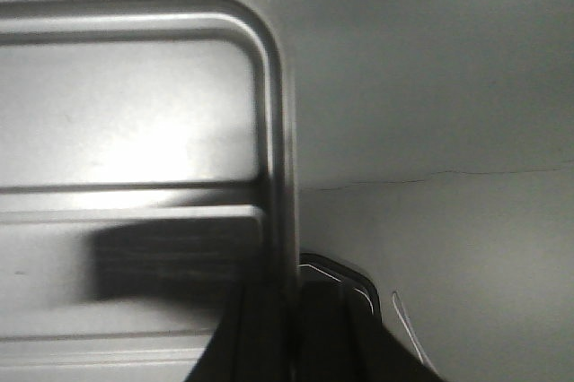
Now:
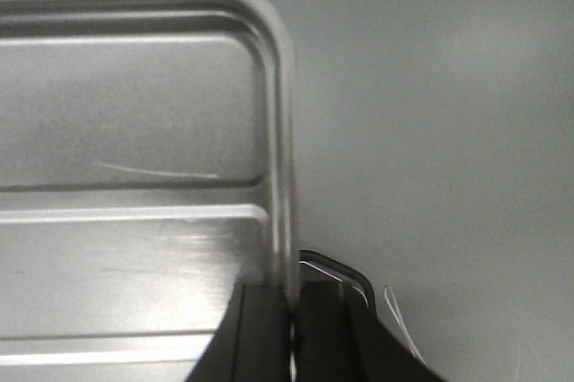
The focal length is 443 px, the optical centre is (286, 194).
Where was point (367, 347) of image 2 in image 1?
on the gripper
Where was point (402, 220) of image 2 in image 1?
[409, 224]
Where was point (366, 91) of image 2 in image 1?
[371, 94]
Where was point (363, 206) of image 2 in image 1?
[369, 210]
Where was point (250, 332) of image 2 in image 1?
on the gripper
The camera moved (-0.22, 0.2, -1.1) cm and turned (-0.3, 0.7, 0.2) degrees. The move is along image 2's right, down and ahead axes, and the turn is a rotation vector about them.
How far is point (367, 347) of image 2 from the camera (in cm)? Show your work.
Same point in image 1: it moves with the camera, so can't triangulate
Depth by eye ≈ 8.5 cm
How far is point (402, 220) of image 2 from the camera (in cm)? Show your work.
Same point in image 1: (409, 224)
Lens distortion: small
Corrected for the turn = (409, 224) rotated by (0.3, -0.7, -0.2) degrees = (403, 221)
Parallax in x = 403 − 402 = 1 px, too small to triangulate
Depth by eye ≈ 99.0 cm
